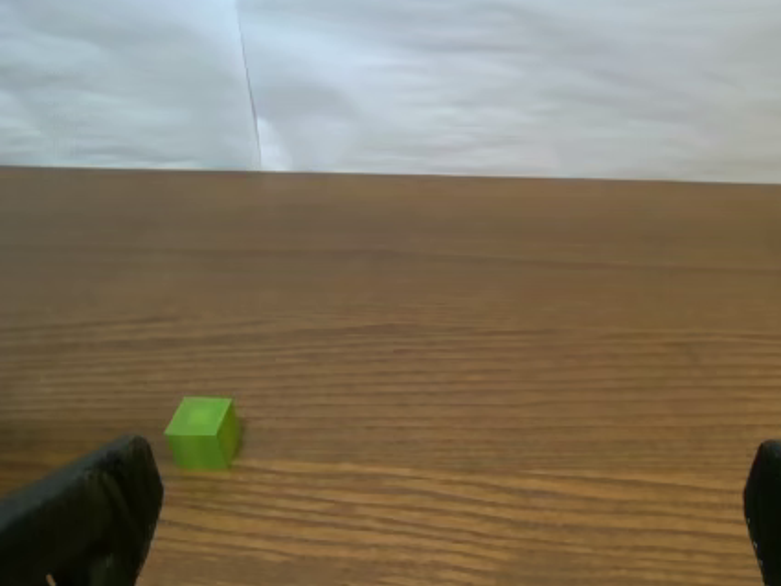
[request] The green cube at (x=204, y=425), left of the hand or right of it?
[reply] I'm going with left.
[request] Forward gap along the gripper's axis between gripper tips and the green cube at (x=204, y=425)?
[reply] 0.155 meters from the fingertips.
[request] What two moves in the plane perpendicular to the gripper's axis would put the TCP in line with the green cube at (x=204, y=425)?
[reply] Shift 0.125 meters to the left and 0.128 meters down.
